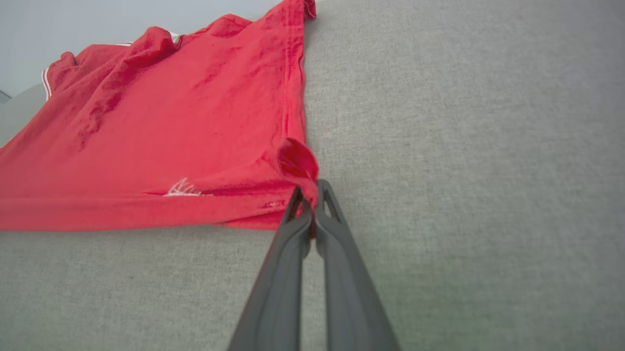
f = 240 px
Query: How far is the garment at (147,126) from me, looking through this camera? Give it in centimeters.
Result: Estimated at 19.8 cm.
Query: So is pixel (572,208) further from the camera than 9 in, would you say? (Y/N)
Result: N
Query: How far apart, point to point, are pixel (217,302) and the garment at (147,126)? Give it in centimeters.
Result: I get 15.5 cm.
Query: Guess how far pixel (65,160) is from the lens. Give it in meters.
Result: That's 0.199 m.
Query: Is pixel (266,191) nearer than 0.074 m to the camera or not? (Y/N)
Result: N
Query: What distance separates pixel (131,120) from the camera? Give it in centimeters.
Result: Somewhere near 20.9 cm.
